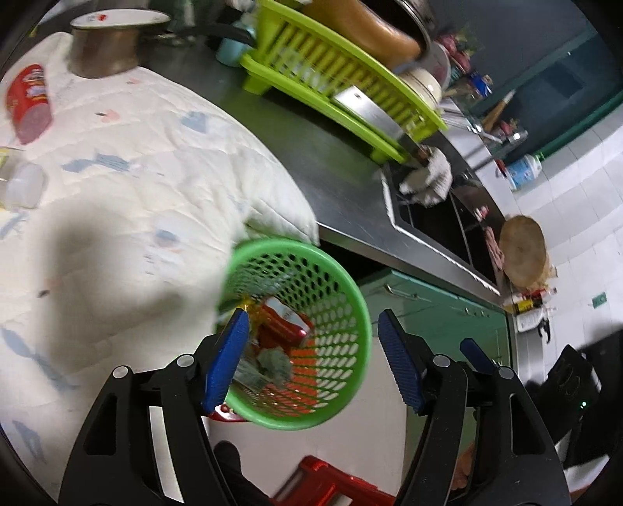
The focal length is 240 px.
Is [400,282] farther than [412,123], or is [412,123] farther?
[400,282]

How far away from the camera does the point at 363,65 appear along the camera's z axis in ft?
0.952

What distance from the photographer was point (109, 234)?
0.505ft

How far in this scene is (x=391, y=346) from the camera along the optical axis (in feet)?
0.329

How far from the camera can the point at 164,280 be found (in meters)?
0.173

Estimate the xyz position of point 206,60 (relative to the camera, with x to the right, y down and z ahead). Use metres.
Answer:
(-0.213, -0.380, 0.329)

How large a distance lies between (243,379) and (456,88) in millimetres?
990

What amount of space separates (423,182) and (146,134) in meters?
0.463

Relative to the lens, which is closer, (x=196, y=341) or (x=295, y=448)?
(x=196, y=341)

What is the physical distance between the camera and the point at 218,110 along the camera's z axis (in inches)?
11.17

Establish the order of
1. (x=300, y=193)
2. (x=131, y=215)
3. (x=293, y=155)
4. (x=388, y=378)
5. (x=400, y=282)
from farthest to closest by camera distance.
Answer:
(x=388, y=378)
(x=400, y=282)
(x=293, y=155)
(x=300, y=193)
(x=131, y=215)

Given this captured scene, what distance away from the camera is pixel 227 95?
0.318 m

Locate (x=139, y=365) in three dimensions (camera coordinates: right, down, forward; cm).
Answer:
(-13.5, 8.9, 13.4)

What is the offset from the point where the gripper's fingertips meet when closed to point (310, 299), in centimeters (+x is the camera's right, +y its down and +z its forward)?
(-0.5, 5.7, 32.1)

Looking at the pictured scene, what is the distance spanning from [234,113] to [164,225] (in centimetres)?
22.4

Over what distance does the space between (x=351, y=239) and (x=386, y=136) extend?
223 millimetres

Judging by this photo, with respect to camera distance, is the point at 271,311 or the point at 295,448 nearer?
the point at 271,311

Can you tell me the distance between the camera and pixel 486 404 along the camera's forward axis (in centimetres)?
5.7

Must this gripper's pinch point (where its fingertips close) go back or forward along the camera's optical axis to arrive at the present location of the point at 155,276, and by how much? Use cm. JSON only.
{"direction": "forward", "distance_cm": 3.9}

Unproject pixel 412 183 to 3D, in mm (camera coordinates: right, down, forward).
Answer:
(200, -137, 444)

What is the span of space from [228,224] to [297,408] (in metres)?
0.278

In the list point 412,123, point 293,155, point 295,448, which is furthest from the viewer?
point 295,448

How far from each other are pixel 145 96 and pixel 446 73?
1.882 feet

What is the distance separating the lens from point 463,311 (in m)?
0.751

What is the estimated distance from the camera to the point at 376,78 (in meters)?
0.311

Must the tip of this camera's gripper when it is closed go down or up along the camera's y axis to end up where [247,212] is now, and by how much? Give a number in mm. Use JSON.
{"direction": "up", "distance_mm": 80}

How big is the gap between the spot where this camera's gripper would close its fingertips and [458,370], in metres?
0.083
